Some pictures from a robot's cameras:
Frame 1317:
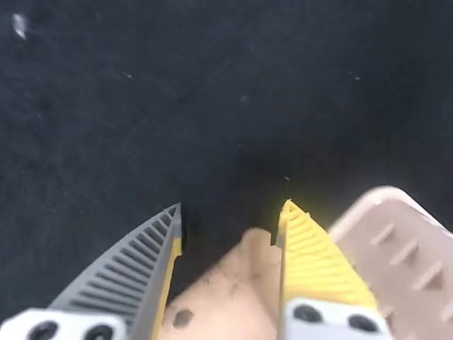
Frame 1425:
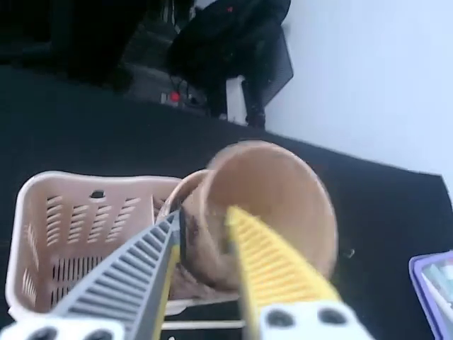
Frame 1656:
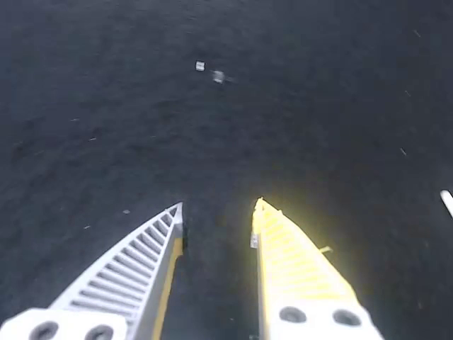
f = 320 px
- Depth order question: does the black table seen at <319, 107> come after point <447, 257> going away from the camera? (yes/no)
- Yes
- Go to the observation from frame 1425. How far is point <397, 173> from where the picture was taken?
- 63.6 centimetres
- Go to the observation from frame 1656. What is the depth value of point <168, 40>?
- 24.5 centimetres
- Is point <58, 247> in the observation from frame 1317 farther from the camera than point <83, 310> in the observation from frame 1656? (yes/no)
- Yes
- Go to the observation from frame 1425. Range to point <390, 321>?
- 46.2 centimetres
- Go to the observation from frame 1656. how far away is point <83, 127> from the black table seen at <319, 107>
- 15.9 centimetres
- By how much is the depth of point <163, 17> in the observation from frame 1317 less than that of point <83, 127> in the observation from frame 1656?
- 7.3 centimetres
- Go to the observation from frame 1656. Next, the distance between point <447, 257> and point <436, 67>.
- 16.0 centimetres
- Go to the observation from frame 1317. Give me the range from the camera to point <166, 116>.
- 14.6 centimetres
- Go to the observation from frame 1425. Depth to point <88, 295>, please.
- 8.2 centimetres
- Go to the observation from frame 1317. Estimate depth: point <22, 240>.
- 16.6 centimetres
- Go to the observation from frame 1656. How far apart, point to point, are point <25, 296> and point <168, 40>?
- 19.0 centimetres
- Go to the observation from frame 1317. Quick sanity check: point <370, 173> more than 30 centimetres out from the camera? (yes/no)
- No
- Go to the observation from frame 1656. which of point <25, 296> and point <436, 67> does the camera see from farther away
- Point <436, 67>
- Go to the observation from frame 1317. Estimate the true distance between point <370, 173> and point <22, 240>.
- 18.3 centimetres
